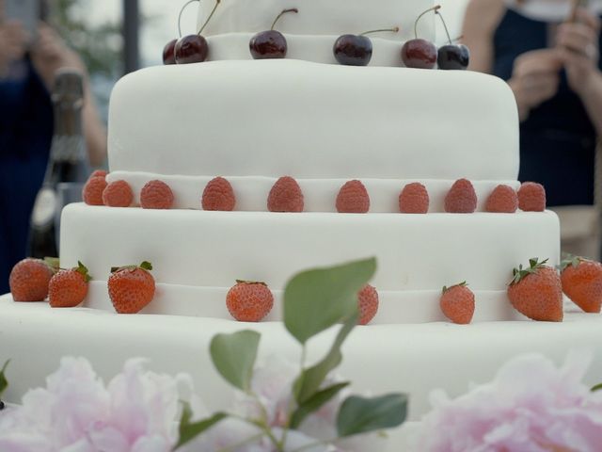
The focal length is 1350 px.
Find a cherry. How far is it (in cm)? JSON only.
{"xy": [356, 48], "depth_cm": 96.9}
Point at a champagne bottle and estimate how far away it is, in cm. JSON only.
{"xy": [61, 165], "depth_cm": 145.6}
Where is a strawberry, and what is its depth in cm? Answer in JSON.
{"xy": [537, 292], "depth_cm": 92.1}
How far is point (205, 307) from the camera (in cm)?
91.3
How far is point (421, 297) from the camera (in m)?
0.917
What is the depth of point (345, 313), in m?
0.670
